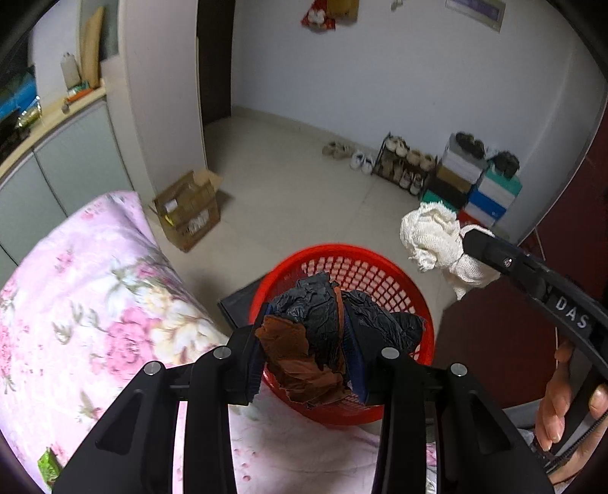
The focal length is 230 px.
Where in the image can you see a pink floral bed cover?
(87, 289)

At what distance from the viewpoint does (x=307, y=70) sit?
56.15 inches

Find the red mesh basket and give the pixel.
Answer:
[365, 266]

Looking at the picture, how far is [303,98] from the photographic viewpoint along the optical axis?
164.7cm

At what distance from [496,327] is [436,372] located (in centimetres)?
69.8

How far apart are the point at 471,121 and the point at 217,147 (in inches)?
73.32

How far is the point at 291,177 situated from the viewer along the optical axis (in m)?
1.44

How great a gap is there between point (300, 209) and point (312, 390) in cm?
122.3

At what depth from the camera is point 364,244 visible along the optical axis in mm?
1187

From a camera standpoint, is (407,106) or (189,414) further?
(407,106)

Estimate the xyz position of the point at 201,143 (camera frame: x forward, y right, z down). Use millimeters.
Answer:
(942, -476, -512)

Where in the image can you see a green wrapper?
[48,466]

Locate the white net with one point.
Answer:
[433,239]

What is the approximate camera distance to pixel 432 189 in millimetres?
1403

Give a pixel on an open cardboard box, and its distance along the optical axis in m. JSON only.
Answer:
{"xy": [188, 209], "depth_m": 0.899}

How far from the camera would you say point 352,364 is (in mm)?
77

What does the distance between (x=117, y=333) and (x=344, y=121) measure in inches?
75.65

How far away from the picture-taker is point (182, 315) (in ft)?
0.64

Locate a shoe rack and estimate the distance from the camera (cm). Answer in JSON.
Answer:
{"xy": [407, 165], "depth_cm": 142.0}

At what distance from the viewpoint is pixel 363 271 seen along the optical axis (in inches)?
11.91

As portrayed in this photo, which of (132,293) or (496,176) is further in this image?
(496,176)

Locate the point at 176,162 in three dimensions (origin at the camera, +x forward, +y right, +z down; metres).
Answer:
(0.867, -0.559, -0.396)

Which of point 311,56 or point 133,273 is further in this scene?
point 311,56
